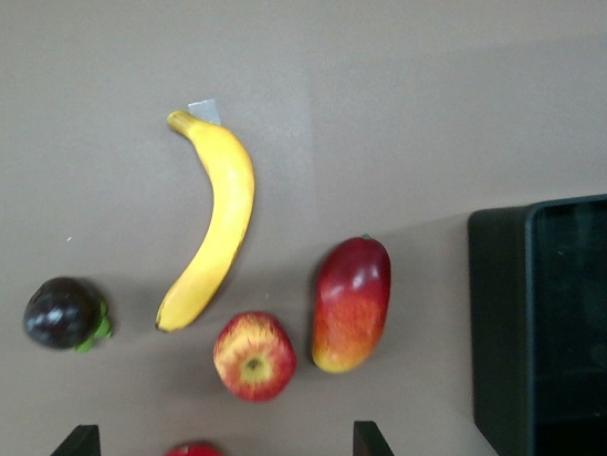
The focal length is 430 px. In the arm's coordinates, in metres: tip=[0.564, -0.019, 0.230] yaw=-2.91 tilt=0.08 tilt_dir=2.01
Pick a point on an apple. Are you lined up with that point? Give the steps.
Apple: at (254, 353)
Where the gripper would land: (241, 294)
Error right in the picture ≈ 0.011 m
Error up in the picture ≈ -0.035 m
Picture right, in the arm's axes = (cos(yaw), sin(yaw)) = (cos(-2.91), sin(-2.91)) = (-0.973, -0.230)
Picture up, in the arm's axes = (-sin(yaw), cos(yaw)) = (0.230, -0.973)
Move = error right × picture right + error up × picture up = 0.011 × (-0.973, -0.230) + (-0.035) × (0.230, -0.973) = (-0.019, 0.032) m
Target = tip + move = (0.564, -0.019) + (-0.019, 0.032) = (0.545, 0.013) m
Distance to move = √((-0.019)² + 0.032²) = 0.037 m
Lined up (within 0.02 m)? 0.037 ≥ 0.02, so no
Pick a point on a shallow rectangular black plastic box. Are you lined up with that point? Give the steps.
Shallow rectangular black plastic box: at (552, 420)
Where the gripper would land: (241, 294)
Error right in the picture ≈ 0.311 m
Error up in the picture ≈ -0.137 m
Picture right, in the arm's axes = (cos(yaw), sin(yaw)) = (cos(-2.91), sin(-2.91)) = (-0.973, -0.230)
Picture up, in the arm's axes = (-sin(yaw), cos(yaw)) = (0.230, -0.973)
Move = error right × picture right + error up × picture up = 0.311 × (-0.973, -0.230) + (-0.137) × (0.230, -0.973) = (-0.334, 0.062) m
Target = tip + move = (0.564, -0.019) + (-0.334, 0.062) = (0.230, 0.043) m
Distance to move = √((-0.334)² + 0.062²) = 0.340 m
Lined up (within 0.02 m)? 0.340 ≥ 0.02, so no
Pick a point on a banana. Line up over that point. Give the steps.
Banana: at (224, 159)
Where the gripper would land: (241, 294)
Error right in the picture ≈ -0.010 m
Error up in the picture ≈ 0.119 m
Picture right, in the arm's axes = (cos(yaw), sin(yaw)) = (cos(-2.91), sin(-2.91)) = (-0.973, -0.230)
Picture up, in the arm's axes = (-sin(yaw), cos(yaw)) = (0.230, -0.973)
Move = error right × picture right + error up × picture up = -0.010 × (-0.973, -0.230) + 0.119 × (0.230, -0.973) = (0.037, -0.113) m
Target = tip + move = (0.564, -0.019) + (0.037, -0.113) = (0.601, -0.132) m
Distance to move = √(0.037² + (-0.113)²) = 0.119 m
Lined up already (within 0.02 m)? 0.119 ≥ 0.02, so no
